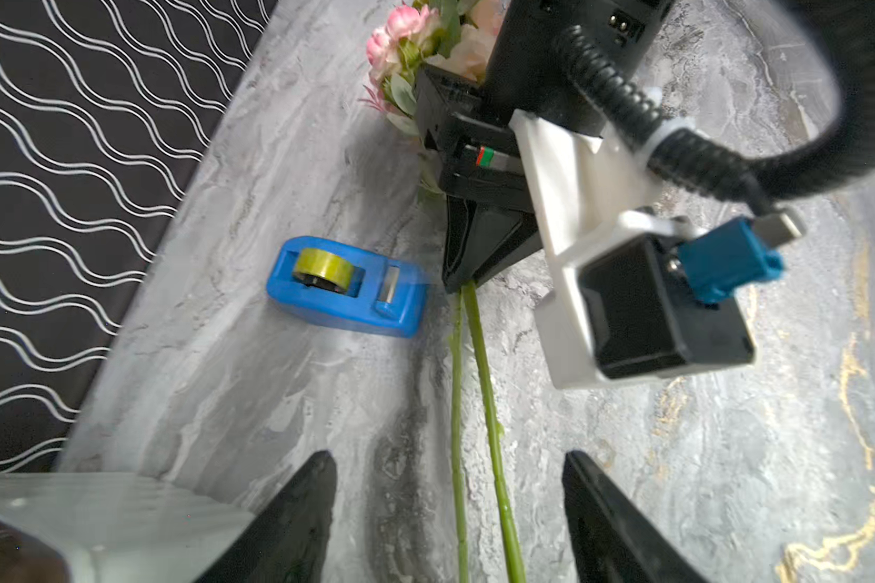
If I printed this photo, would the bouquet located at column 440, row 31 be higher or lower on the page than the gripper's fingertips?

higher

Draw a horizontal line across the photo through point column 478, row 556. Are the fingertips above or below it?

above

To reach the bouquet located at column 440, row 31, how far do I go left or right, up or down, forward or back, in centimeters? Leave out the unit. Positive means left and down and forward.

+0.7, -10.1, +17.3

